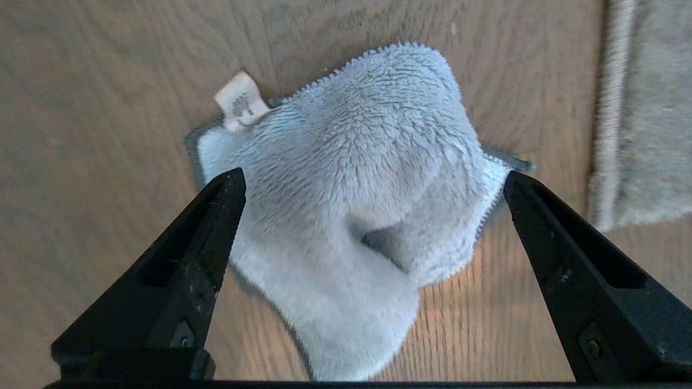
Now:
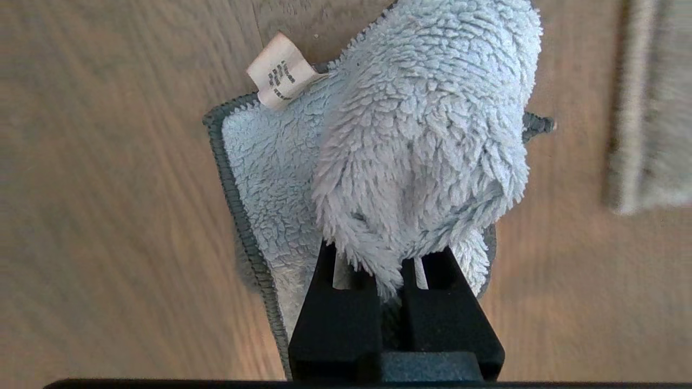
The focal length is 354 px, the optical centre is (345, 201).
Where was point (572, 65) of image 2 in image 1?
[555, 98]
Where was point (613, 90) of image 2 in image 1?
[592, 120]
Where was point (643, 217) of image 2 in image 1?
[620, 233]
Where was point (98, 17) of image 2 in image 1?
[130, 51]
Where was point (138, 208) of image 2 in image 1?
[158, 220]
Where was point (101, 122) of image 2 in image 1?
[129, 143]
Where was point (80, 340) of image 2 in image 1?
hidden
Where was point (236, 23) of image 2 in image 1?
[254, 58]
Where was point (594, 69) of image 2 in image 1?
[575, 102]
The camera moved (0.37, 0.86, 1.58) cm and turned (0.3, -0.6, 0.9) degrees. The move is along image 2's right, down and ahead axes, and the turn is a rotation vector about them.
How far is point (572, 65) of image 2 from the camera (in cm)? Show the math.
Same point in image 1: (555, 98)
Lens distortion: small
Without the rotation = (555, 98) rotated by (-0.3, 0.6, -0.9) degrees = (558, 96)
Disparity in y = 96 - 65 = 31 px
Pixels from centre = 96 - 201 = -105 px
Depth = (focal length · move down - pixels from centre · move ahead) / disparity = (354 · 0.86 - (-105) · 1.58) / 31 = (304.44 - (-165.9)) / 31 = 470.34 / 31 = 15.2 cm
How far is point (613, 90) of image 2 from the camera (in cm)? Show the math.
Same point in image 1: (592, 120)
Lens distortion: small
Without the rotation = (592, 120) rotated by (-0.3, 0.6, -0.9) degrees = (596, 117)
Disparity in y = 117 - 90 = 27 px
Pixels from centre = 117 - 201 = -84 px
Depth = (focal length · move down - pixels from centre · move ahead) / disparity = (354 · 0.86 - (-84) · 1.58) / 27 = (304.44 - (-132.72)) / 27 = 437.16 / 27 = 16.2 cm
